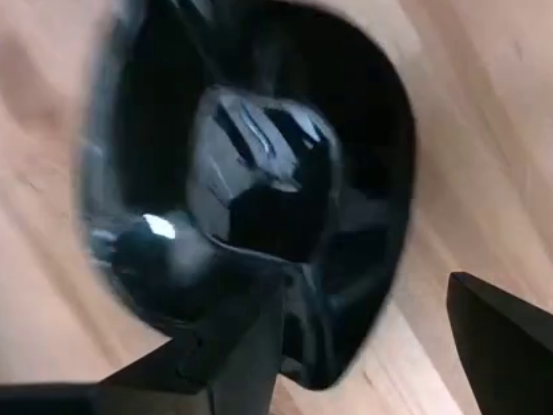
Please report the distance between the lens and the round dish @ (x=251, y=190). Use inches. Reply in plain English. The round dish @ (x=251, y=190) appears at a camera distance of 4.8 inches.
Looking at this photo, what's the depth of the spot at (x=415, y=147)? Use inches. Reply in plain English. Along the camera's viewing axis, the spot at (x=415, y=147) is 4.6 inches out.
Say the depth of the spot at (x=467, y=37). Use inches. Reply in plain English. The spot at (x=467, y=37) sits 4.4 inches from the camera.
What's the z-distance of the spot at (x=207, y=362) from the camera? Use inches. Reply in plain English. The distance from the camera to the spot at (x=207, y=362) comes out to 2.5 inches.
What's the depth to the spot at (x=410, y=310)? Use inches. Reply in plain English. In this image, the depth of the spot at (x=410, y=310) is roughly 4.9 inches.
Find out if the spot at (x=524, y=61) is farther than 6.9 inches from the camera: No.
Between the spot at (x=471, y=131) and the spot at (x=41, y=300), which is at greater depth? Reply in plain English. Comparing the spot at (x=41, y=300) and the spot at (x=471, y=131), the more distant object is the spot at (x=41, y=300).
